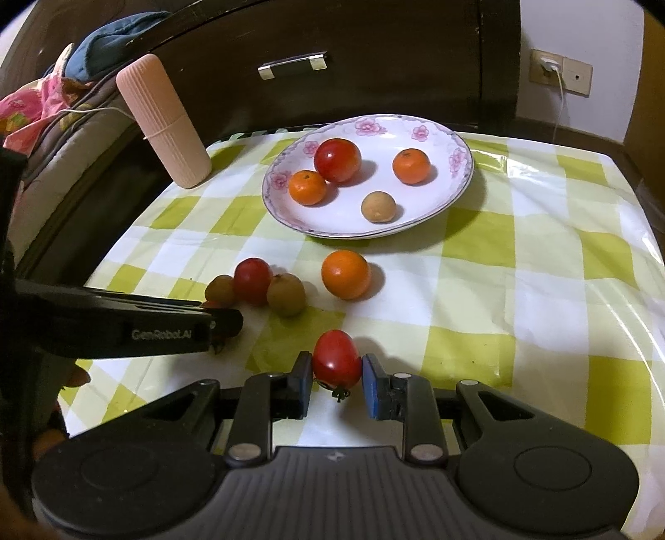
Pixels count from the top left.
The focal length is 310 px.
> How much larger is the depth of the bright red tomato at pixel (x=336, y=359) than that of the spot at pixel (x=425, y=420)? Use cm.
Just about 6.8cm.
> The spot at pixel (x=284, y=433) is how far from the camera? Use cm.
It's about 17.1cm away.
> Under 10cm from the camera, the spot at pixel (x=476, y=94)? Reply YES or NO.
NO
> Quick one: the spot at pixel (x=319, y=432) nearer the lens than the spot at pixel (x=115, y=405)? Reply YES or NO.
YES
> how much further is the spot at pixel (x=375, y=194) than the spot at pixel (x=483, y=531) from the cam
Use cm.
19.4cm more distance.
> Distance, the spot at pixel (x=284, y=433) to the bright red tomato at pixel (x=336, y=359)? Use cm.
Around 7.1cm, point to point.
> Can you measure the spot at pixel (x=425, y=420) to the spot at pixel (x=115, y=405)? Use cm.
Straight line: 25.4cm.
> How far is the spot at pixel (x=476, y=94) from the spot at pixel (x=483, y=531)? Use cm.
Approximately 40.7cm.
